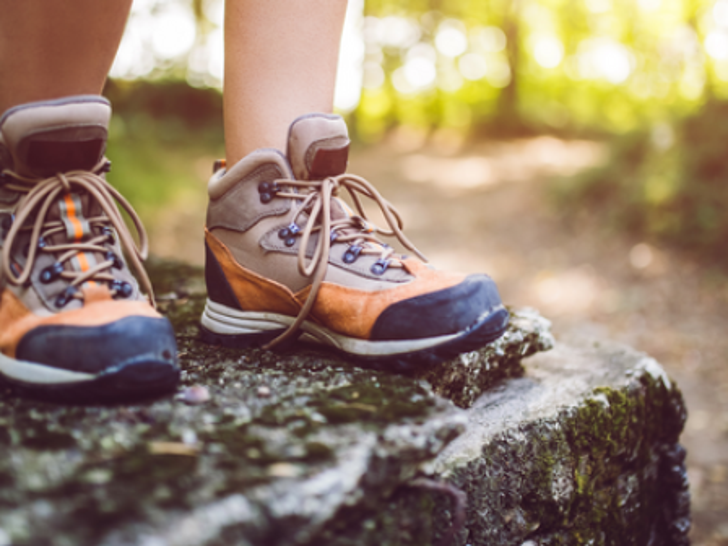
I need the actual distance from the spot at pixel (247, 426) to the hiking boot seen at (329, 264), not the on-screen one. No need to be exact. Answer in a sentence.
A string stretched from the spot at pixel (247, 426) to the hiking boot seen at (329, 264) would measure 7 in.
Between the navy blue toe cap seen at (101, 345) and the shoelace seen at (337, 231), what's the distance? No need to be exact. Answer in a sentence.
As the crow flies, the navy blue toe cap seen at (101, 345) to the shoelace seen at (337, 231) is 9 in.
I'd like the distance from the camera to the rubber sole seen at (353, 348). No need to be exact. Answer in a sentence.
Relative to the camera, the rubber sole seen at (353, 348) sits at a depth of 27 in.
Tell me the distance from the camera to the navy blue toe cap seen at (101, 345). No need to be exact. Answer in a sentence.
Along the camera's viewing axis, the navy blue toe cap seen at (101, 345) is 23 in out.
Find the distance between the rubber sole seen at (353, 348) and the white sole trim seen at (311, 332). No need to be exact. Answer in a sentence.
A straight line from the rubber sole seen at (353, 348) to the white sole trim seen at (311, 332) would be 2 in long.
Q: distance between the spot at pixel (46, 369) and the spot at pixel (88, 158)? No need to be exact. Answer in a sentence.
The estimated distance from the spot at pixel (88, 158) to the spot at pixel (46, 369) is 7 in.
